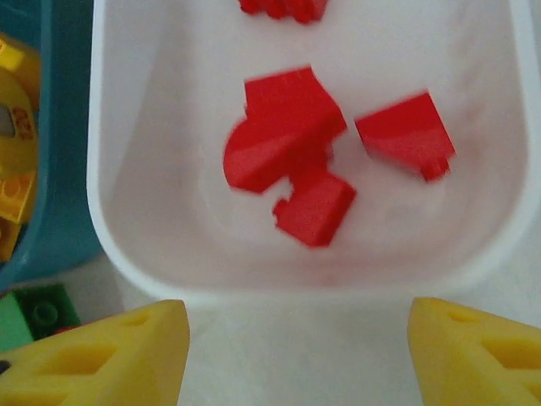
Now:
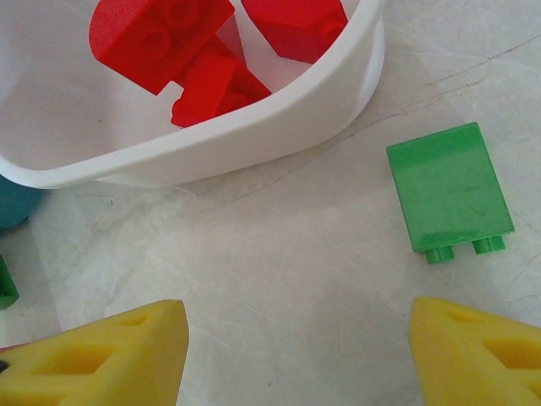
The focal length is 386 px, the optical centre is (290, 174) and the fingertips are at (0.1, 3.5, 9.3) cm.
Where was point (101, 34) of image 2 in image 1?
[235, 164]
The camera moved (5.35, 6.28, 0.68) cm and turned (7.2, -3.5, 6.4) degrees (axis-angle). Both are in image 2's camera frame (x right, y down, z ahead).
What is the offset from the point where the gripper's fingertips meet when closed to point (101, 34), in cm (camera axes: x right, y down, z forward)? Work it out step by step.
Same point in image 1: (235, 164)
Lens distortion: small
Without the rotation = (235, 164) rotated by (-7.2, 3.5, -6.4) degrees = (261, 217)
Parallax in y = 217 - 34 = 183 px
Pixels from centre = 217 - 174 = 43 px
Depth = (focal length × move down - pixels from centre × move ahead) / parallax = (386 × 6.28 - 43 × 0.68) / 183 = (2424.08 - 29.24) / 183 = 2394.84 / 183 = 13.1 cm
Right of the camera = (x - centre x) × depth / focal length = (101 - 290) × 13.1 / 386 = -6.4 cm
Down from the camera = (y - centre y) × depth / focal length = (34 - 174) × 13.1 / 386 = -4.8 cm
Offset = (right, down, depth) - fingertips = (-6.4, -4.8, 13.1) - (0.1, 3.5, 9.3) = (-6.5, -8.3, 3.8) cm
Would closing now pinch that exact spot? no
